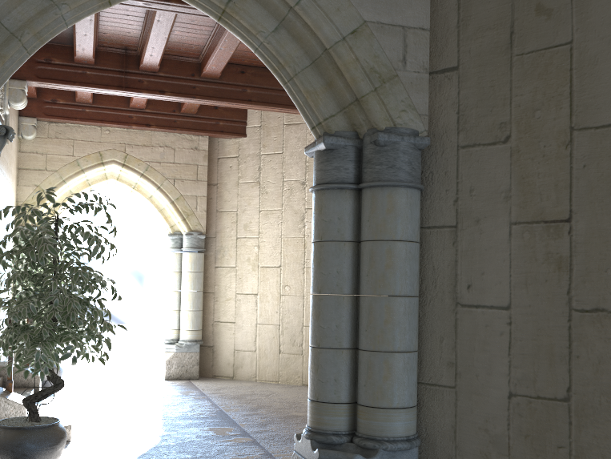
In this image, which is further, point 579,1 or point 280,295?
point 280,295

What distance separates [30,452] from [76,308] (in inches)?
31.3

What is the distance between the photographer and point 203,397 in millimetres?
6990

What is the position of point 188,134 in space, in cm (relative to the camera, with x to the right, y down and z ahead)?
(-140, -114, 860)

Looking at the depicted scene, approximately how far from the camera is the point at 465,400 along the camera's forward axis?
9.53 ft

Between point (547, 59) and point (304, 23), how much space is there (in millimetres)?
991

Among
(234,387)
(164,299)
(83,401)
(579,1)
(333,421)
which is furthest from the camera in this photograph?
(164,299)

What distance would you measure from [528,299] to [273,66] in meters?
1.46

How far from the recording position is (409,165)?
3.00m

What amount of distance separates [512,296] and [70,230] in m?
2.38

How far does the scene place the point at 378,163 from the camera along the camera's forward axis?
9.86 feet

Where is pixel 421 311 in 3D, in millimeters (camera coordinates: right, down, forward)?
(511, 359, 3096)

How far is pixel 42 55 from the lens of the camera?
6.64 metres

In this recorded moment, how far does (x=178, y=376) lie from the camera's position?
8.34 meters

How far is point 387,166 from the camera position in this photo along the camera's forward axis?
2.99m

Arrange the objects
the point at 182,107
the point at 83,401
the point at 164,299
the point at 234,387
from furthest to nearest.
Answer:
the point at 164,299 > the point at 182,107 > the point at 234,387 > the point at 83,401

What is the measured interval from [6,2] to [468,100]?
185 centimetres

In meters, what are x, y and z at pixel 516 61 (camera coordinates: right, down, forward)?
(0.85, -0.68, 2.88)

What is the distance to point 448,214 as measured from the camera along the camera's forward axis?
3043 mm

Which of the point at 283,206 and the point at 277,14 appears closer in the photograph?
the point at 277,14

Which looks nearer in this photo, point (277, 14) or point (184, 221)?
point (277, 14)

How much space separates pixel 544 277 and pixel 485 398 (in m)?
0.55

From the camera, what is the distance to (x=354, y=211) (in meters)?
3.09
